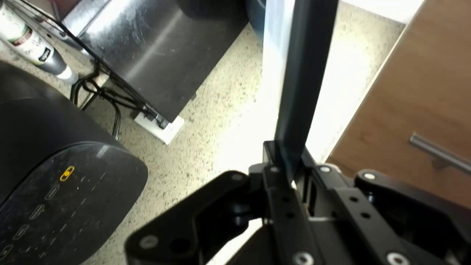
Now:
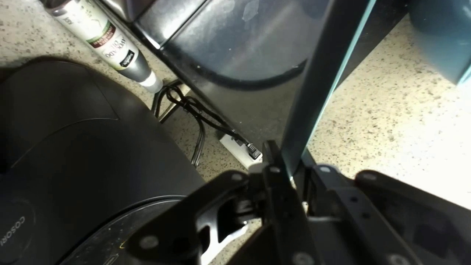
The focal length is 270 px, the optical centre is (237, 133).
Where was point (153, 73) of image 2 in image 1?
[68, 67]
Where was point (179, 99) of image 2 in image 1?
[95, 89]
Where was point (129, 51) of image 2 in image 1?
[46, 48]
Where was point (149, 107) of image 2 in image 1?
[68, 98]
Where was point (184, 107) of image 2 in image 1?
[100, 95]
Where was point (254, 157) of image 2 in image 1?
[163, 127]
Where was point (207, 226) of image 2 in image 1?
on the gripper
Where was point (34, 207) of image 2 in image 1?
out of view
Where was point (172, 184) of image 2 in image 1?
[95, 136]
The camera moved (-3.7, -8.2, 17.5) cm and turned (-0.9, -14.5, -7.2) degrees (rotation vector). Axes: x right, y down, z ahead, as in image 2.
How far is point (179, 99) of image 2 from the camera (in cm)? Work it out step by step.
Match in image 1: (95, 89)
Lens distortion: small
Without the rotation = (95, 89) rotated by (0.9, 14.5, 7.2) degrees = (179, 77)
Shift in y = 77 - 99 = -22 px
Pixels from centre = 77 - 133 = -56 px
Depth = (focal length * move down - pixels from centre * move ahead) / shift = (270 * (-8.2) - (-56) * 17.5) / (-22) = (-2214 - (-980)) / (-22) = -1234 / (-22) = 56.1 cm
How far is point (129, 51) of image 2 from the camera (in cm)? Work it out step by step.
Match in image 1: (46, 48)
Lens distortion: small
Without the rotation = (46, 48) rotated by (0.9, 14.5, 7.2) degrees = (144, 38)
Shift in x = 144 - 129 = 15 px
Pixels from centre = 144 - 237 = -93 px
Depth = (focal length * move right - pixels from centre * move ahead) / shift = (270 * (-3.7) - (-93) * 17.5) / 15 = (-999 - (-1627.5)) / 15 = 628.5 / 15 = 41.9 cm
